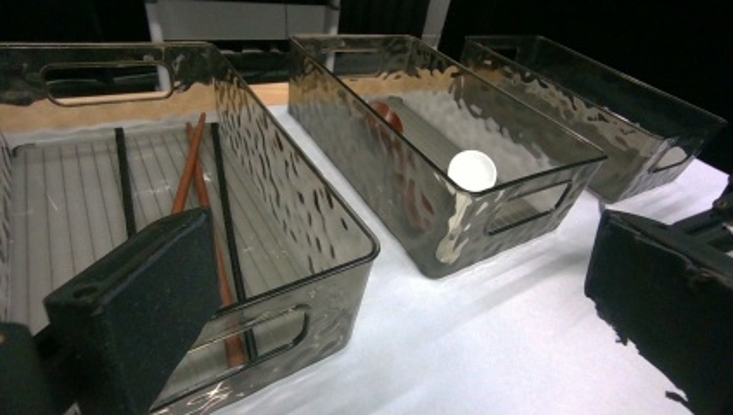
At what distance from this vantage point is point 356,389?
191mm

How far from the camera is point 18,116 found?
0.274 metres

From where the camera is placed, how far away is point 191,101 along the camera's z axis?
331 millimetres

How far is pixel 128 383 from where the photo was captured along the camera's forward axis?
2.41 inches

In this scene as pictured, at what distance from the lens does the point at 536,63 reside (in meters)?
0.550

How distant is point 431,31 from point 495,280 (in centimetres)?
277.9

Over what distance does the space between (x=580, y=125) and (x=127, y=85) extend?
178.2 cm

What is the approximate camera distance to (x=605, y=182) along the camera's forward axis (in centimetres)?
37.2

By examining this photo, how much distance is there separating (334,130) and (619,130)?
10.47 inches

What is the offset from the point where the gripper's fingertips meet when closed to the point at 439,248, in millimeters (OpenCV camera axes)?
(37, 18, 126)

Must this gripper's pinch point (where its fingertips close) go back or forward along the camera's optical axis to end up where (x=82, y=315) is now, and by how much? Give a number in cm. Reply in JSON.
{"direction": "back", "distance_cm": 5.8}

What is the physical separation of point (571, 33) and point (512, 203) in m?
1.125

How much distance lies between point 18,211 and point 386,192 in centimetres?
24.0

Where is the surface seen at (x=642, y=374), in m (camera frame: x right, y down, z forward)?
(0.170, 0.102, 0.229)

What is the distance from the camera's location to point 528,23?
4.240 ft

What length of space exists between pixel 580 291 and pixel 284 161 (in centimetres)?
23.0

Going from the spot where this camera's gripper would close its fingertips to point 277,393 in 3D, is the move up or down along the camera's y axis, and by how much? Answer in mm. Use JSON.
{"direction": "down", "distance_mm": 83}

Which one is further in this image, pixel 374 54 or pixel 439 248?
pixel 374 54

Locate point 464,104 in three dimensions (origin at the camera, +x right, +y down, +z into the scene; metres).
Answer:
(0.100, -0.106, 0.385)

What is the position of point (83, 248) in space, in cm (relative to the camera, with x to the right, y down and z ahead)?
(-17.2, 2.4, 22.6)

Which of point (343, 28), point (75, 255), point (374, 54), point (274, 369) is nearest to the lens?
point (274, 369)

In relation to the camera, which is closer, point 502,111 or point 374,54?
point 502,111

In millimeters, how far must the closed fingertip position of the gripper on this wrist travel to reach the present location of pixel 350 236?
72

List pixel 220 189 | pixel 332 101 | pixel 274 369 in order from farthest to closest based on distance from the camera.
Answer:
1. pixel 332 101
2. pixel 220 189
3. pixel 274 369

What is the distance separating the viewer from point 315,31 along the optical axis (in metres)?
1.710

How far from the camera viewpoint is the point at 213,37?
1527 millimetres

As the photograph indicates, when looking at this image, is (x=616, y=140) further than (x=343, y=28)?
No
